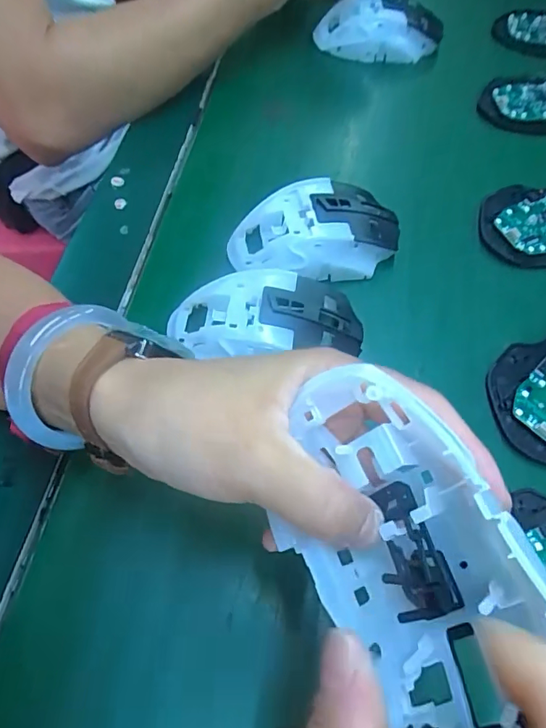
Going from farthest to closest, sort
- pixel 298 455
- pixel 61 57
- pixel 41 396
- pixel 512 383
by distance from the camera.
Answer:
pixel 61 57
pixel 512 383
pixel 41 396
pixel 298 455

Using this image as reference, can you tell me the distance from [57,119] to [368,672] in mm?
392

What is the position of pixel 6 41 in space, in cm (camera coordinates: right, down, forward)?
(-18.1, -21.9, 33.4)

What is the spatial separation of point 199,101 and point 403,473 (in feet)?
1.16

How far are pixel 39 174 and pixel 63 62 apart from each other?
26.4 centimetres

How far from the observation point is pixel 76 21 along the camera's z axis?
468 mm

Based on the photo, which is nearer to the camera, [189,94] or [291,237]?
[291,237]

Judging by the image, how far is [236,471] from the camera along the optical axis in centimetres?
15.2

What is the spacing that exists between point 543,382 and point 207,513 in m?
0.21

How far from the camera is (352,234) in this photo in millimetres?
315

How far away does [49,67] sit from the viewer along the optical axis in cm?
33.8

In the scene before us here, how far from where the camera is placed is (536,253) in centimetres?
34.6

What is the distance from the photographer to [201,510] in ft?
0.86

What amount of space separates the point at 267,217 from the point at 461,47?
0.983 feet

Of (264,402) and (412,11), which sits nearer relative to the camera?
(264,402)

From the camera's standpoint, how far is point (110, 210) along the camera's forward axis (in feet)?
2.00

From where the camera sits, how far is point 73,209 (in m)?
0.62

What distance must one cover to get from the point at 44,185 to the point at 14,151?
1.74 inches

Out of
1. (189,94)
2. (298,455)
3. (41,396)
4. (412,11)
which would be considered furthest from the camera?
(412,11)

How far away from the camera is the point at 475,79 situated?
467 mm

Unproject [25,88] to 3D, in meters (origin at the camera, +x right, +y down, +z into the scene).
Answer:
(-0.175, -0.195, 0.347)

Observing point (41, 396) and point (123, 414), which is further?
point (41, 396)

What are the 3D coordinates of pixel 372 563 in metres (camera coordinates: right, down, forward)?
(0.035, 0.070, 0.174)
